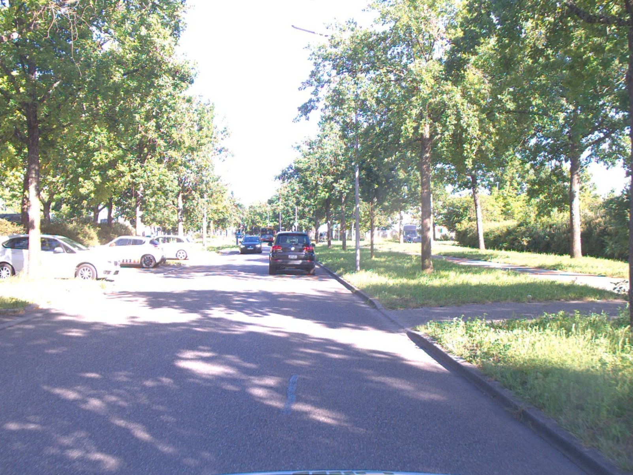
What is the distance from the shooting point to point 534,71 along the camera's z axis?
30.5ft

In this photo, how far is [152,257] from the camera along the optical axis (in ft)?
104

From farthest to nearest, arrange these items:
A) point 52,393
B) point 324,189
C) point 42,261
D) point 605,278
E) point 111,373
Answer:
point 324,189 > point 42,261 > point 605,278 > point 111,373 > point 52,393

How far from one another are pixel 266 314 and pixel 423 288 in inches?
185

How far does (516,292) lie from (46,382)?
10.0 m

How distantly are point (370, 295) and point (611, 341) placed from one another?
319 inches

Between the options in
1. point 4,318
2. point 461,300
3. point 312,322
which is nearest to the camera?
point 312,322

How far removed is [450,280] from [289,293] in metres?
4.48

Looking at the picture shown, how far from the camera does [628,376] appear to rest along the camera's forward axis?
5830mm

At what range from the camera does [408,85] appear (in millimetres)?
18093

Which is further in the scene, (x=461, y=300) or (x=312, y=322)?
(x=461, y=300)

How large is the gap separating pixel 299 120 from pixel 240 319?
10.1m

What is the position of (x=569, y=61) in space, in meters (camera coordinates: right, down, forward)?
(3.22, -2.13, 8.15)

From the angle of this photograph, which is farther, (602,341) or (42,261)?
(42,261)

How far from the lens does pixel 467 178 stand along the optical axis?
39909 mm

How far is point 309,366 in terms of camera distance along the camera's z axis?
7.50 m

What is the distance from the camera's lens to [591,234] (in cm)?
3466

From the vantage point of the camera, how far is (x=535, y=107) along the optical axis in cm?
1884

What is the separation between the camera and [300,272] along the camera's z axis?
2524 cm

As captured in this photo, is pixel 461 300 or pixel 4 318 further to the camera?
pixel 461 300

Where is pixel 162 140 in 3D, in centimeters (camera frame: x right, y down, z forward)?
(-791, -472, 3256)

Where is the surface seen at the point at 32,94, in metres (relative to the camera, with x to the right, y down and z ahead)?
(-8.56, -4.09, 19.13)

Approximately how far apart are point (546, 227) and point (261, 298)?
31134 millimetres
